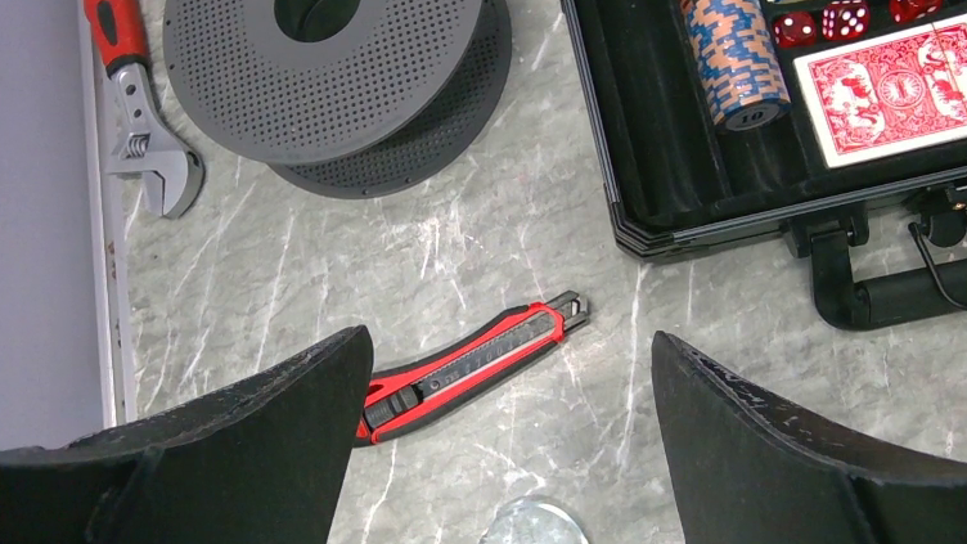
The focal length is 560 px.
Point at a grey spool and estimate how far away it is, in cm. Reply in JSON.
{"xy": [354, 103], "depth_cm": 29.7}
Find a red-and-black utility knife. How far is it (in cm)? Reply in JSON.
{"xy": [418, 390], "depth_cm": 31.8}
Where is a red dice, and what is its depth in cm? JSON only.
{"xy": [845, 16], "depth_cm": 30.0}
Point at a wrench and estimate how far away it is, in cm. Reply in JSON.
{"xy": [153, 157], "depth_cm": 37.8}
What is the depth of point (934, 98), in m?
0.282
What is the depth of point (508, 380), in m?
0.325
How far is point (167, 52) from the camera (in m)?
0.325
